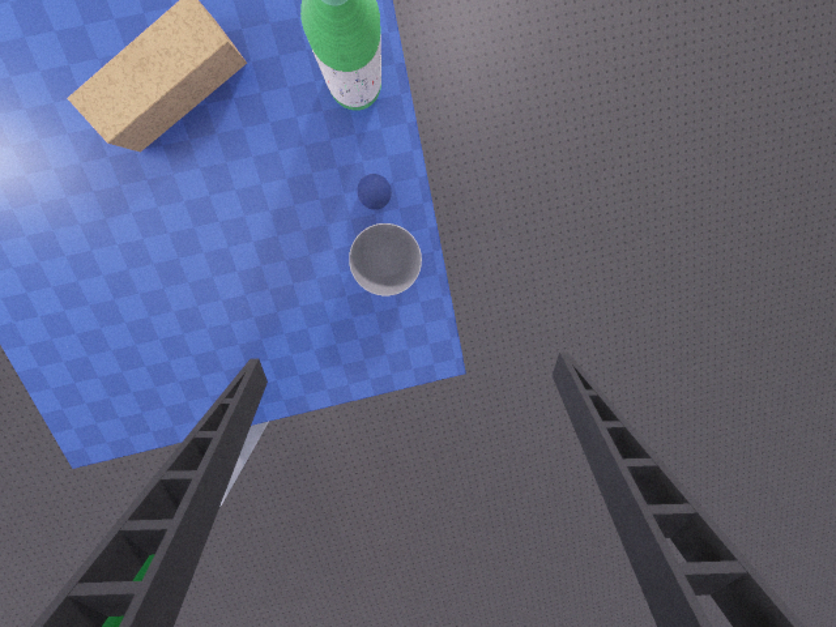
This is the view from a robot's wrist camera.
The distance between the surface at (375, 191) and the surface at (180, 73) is 22.6 cm.
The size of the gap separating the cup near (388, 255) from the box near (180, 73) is 22.9 cm.
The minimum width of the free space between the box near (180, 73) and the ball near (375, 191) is 18.1 cm.
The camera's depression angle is 74°.
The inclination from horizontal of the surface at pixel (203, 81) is 90°.
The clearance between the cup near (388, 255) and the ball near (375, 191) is 2.0 cm.
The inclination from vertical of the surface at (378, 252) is 90°.
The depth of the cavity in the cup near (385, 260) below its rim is 6.7 cm.
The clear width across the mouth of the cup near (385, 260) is 8.3 cm.
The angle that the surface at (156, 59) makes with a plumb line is 90°.
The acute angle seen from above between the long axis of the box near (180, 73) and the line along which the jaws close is 35°.
